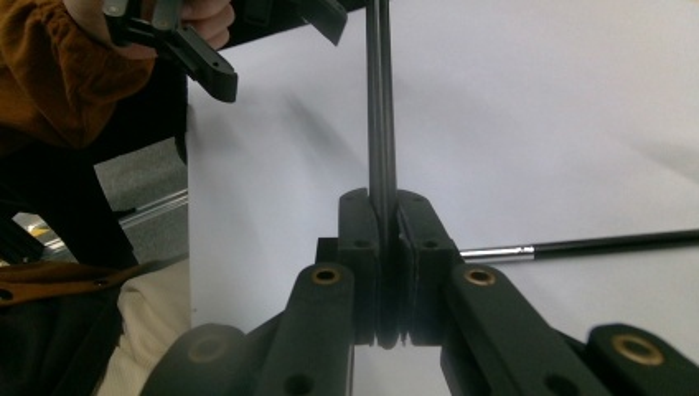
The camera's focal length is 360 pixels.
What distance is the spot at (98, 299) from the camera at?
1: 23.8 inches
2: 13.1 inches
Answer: 2
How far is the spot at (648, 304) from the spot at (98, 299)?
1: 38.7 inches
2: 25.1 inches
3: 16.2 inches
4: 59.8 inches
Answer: 3
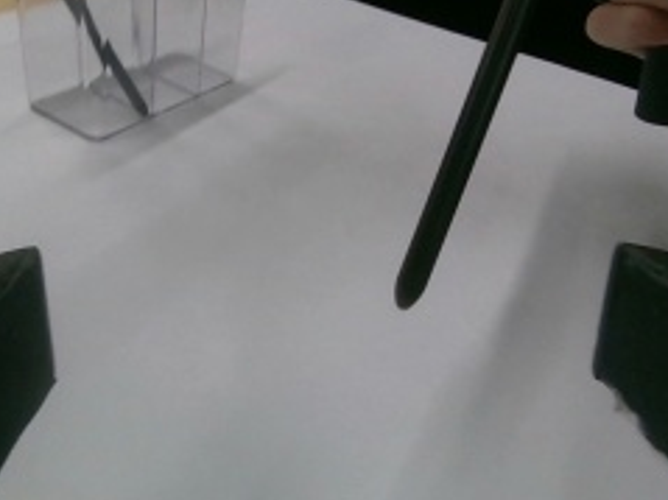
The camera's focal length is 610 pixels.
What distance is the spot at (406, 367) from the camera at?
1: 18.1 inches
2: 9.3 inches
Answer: 2
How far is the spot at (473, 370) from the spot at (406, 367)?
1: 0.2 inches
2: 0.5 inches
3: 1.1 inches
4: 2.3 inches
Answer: 3
